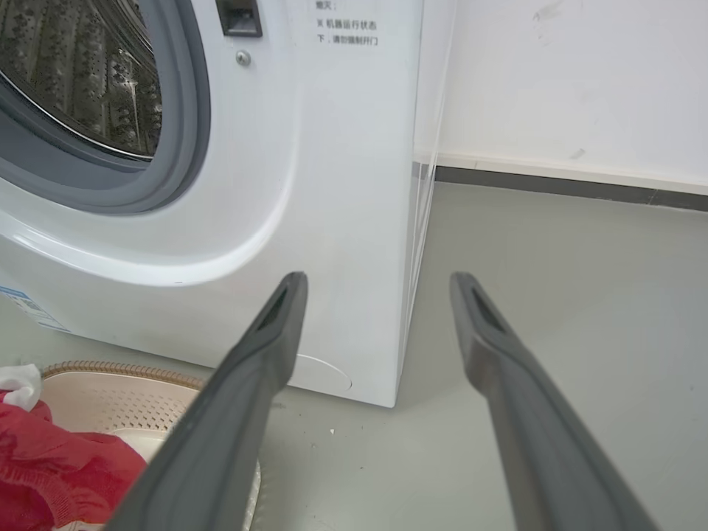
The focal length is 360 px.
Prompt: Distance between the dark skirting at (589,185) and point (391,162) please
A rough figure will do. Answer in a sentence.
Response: My estimate is 77 centimeters.

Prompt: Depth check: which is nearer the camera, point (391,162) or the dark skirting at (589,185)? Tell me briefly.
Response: Point (391,162), it seems.

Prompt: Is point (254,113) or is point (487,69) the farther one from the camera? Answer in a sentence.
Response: Point (487,69) is the farther one.

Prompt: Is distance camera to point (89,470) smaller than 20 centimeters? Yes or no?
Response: No.

